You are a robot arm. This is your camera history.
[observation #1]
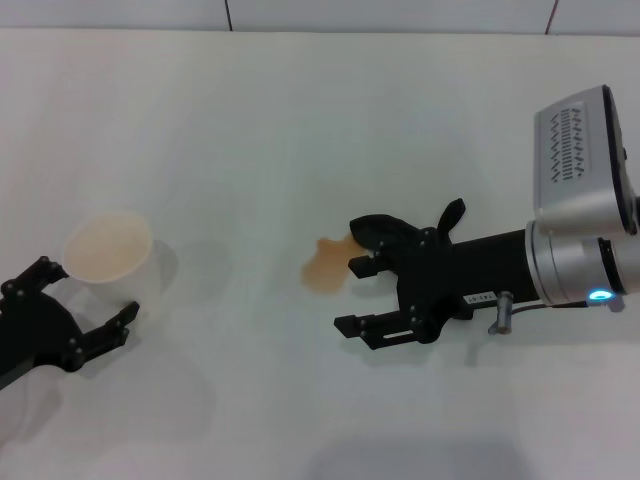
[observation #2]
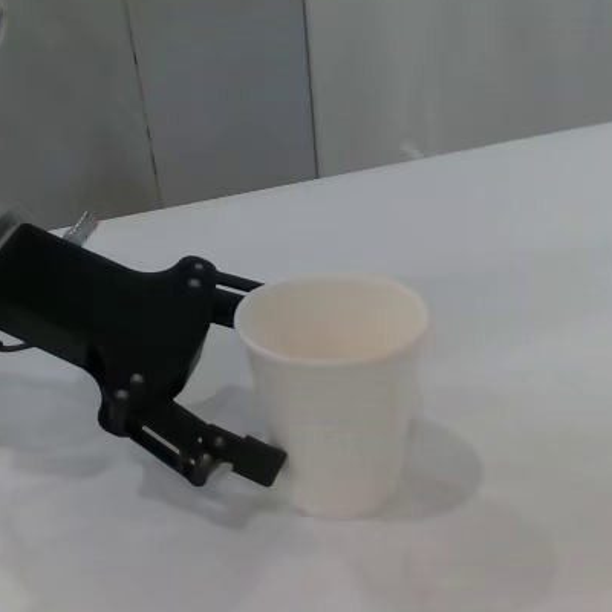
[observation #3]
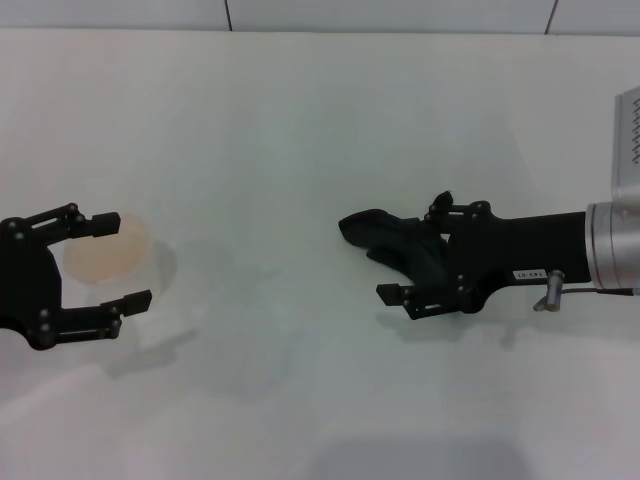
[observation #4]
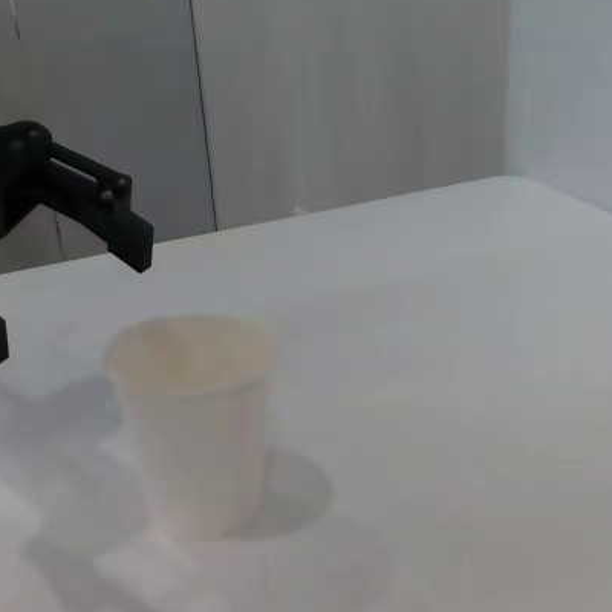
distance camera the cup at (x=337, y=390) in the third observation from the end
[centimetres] 34.4
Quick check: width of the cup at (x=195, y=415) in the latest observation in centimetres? 6.0
